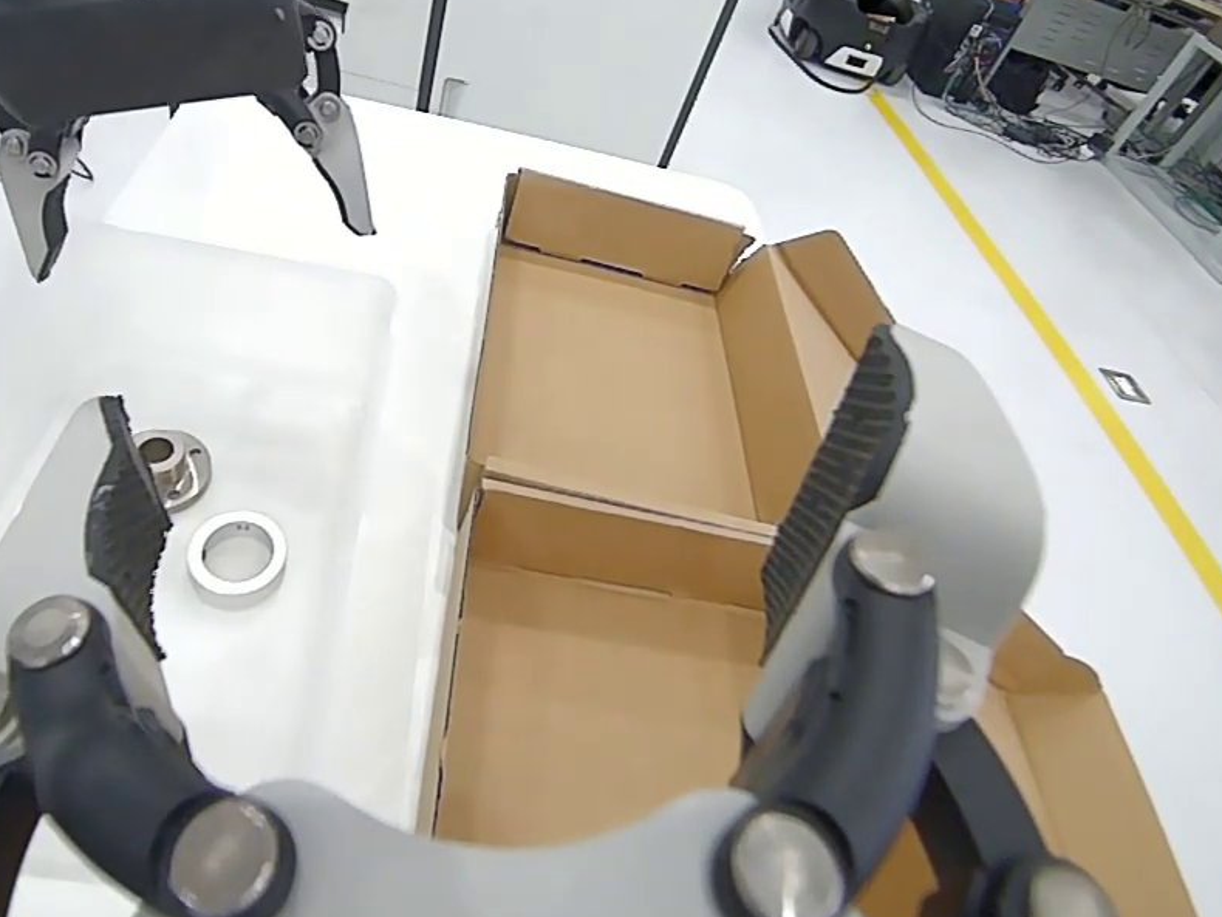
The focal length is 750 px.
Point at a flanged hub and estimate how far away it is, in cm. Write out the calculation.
Location: (177, 464)
Edge pixels: (163, 430), (196, 498)
Apparent size = √((196 - 163)² + (498 - 430)²) = 76 px
Actual size ≈ 4.3 cm
Depth = focal length · actual size / apparent size = 750 · 4.3 / 76 = 42.4 cm
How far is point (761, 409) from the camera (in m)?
0.550
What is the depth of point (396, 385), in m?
0.514
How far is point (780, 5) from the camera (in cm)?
394.9
